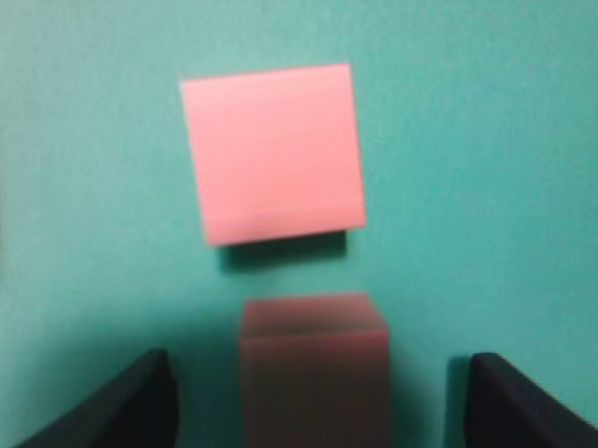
What width must the gripper clear to close on the brighter cube at (273, 153)? (Unit: centimetres) No need to be exact. Digits only. Answer: 3
Let me know the depth of the shadowed cube at (317, 385). (Unit: centimetres) No need to be exact. Digits only. Answer: 10
need distance the brighter cube at (273, 153) to the shadowed cube at (317, 385)
(Unit: centimetres) No need to be exact. Digits only. Answer: 4
